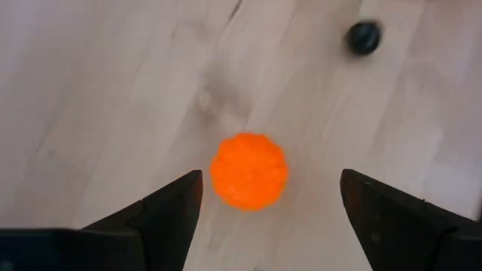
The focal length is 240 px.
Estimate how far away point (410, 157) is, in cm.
19.0
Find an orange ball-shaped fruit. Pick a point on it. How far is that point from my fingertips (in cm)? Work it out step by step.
Where the fingertips would meet: at (265, 180), depth ≈ 11.0 cm
Orange ball-shaped fruit: at (248, 169), depth ≈ 15.4 cm
Ahead = object depth - fingertip depth = 15.4 - 11.0 = 4.4 cm
Right of the fingertips ≈ -0.7 cm
Down from the fingertips ≈ 0.1 cm
Distance = √(ahead² + right² + down²) = √(4.4² + (-0.7)² + 0.1²) = 4.5 cm
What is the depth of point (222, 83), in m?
0.190
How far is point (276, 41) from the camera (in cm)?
19.3
